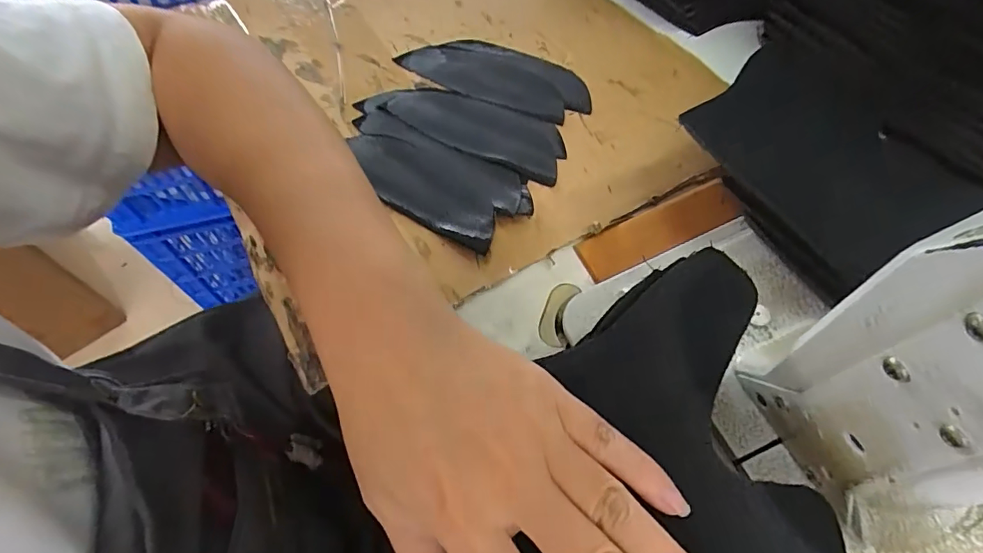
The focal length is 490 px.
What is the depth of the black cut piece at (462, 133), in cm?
34.4
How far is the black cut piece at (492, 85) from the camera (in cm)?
37.4
